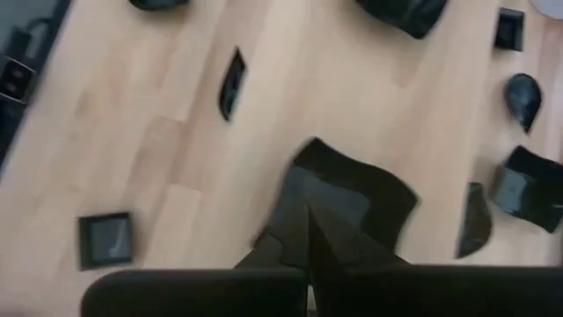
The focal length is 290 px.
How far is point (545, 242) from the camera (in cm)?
37.3
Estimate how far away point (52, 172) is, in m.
0.348
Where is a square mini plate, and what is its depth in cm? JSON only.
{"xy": [104, 229], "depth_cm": 33.4}
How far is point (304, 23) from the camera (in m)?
0.232
